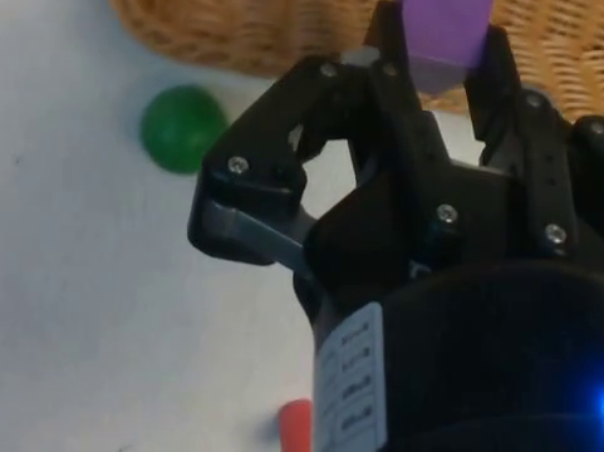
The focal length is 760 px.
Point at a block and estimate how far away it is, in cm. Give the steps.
Position in the image: (446, 8)
Edge pixels: (399, 4), (489, 25)
Apparent span = √((489 − 399)² + (25 − 4)²) = 92 px
True span ≈ 2.7 cm
Depth = focal length × true span ÷ apparent span = 760 × 2.7 ÷ 92 = 22.3 cm
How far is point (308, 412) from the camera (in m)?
0.493
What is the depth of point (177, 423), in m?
0.503
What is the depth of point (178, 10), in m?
0.319
